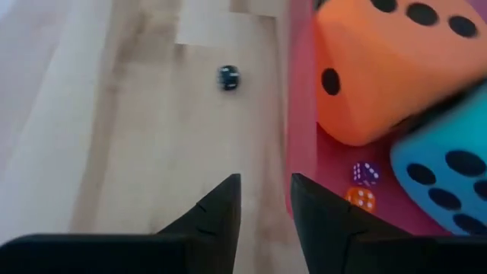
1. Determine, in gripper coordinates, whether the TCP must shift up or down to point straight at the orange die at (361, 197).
down
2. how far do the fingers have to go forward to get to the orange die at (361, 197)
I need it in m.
~0.047 m
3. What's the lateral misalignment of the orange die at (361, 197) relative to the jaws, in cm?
right by 6.8 cm
